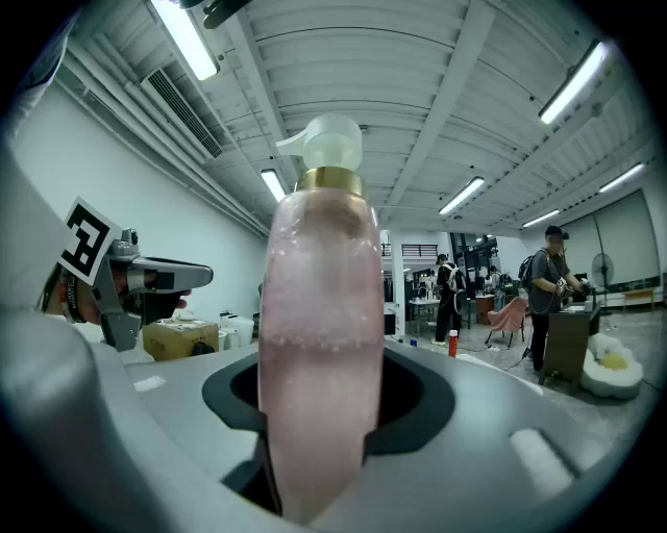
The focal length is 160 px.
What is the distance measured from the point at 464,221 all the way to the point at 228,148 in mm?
5112

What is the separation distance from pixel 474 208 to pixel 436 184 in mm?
1528

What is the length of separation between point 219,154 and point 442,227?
471.1cm

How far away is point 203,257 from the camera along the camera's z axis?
2.127 m

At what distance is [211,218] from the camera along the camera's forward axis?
89.14 inches

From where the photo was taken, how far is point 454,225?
3536mm

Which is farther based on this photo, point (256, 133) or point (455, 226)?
point (455, 226)

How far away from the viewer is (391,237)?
357.1 centimetres

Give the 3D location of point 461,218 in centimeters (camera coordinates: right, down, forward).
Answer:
(275.9, -98.1, 278.4)

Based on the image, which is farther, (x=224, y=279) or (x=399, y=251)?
(x=399, y=251)

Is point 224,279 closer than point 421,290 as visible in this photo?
Yes

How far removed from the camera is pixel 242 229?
3.208 meters

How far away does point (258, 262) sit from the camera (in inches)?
155.65

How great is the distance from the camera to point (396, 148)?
164.9 cm

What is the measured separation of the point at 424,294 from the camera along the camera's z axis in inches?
141.00

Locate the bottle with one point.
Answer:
(320, 324)

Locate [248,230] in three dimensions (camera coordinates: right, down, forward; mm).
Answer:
(-2024, -786, 3461)

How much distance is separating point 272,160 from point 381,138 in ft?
4.738
